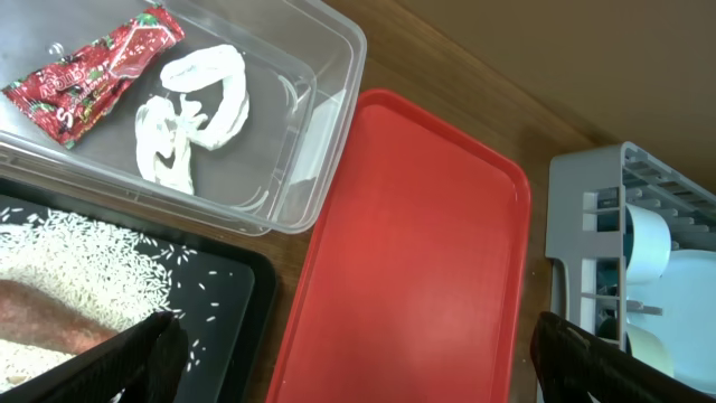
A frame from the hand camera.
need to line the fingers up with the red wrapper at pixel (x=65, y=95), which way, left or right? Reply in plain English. To line up with the red wrapper at pixel (x=65, y=95), the gripper must shift left.
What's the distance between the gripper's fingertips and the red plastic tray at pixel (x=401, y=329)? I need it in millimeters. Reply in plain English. Distance from the claw tips to the red plastic tray at pixel (x=401, y=329) is estimated at 324 mm.
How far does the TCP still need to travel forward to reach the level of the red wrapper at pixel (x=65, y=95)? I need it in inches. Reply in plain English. Moving straight along its axis, the tool tip reaches the level of the red wrapper at pixel (x=65, y=95) after 8.3 in.
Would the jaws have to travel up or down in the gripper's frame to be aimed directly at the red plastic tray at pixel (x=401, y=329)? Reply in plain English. In gripper coordinates, pointing straight at the red plastic tray at pixel (x=401, y=329) requires the gripper to move down.
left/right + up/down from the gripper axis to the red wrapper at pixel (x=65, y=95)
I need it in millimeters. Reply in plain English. In the gripper's own frame, pointing the fingers straight at the red wrapper at pixel (x=65, y=95) calls for a shift of 223 mm left and 25 mm up.
